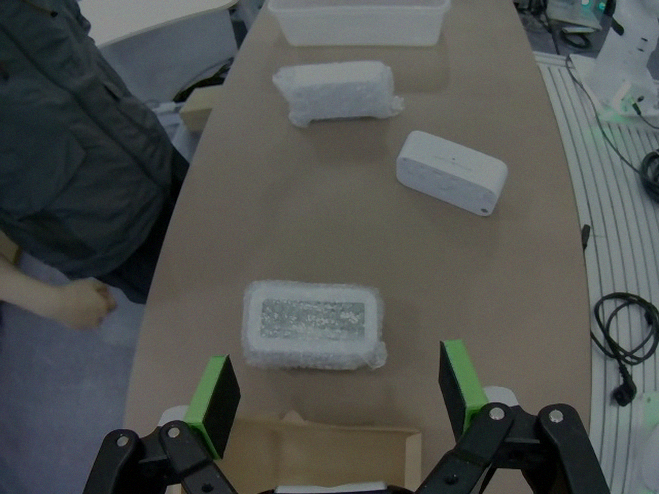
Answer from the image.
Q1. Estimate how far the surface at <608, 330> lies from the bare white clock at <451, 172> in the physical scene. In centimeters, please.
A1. Best guess: 39.2 centimetres.

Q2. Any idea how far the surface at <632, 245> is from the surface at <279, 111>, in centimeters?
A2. Around 69.5 centimetres, point to point.

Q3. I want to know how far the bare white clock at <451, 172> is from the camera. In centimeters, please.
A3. 42.1 centimetres, roughly.

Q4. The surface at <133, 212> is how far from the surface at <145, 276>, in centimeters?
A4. Roughly 22.9 centimetres.

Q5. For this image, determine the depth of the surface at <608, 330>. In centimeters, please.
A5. It's roughly 49.2 centimetres from the lens.

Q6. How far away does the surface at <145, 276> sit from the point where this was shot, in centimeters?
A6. The surface at <145, 276> sits about 76.0 centimetres away.

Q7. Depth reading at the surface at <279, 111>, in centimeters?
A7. Estimated at 59.0 centimetres.

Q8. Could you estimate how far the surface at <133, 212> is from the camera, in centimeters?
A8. Looks like 58.0 centimetres.

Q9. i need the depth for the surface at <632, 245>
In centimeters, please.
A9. About 54.9 centimetres from the camera.

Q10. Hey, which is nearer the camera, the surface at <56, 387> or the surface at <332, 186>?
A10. Pretty sure it's the surface at <332, 186>.

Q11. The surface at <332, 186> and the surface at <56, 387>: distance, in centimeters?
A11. Best guess: 176.5 centimetres.

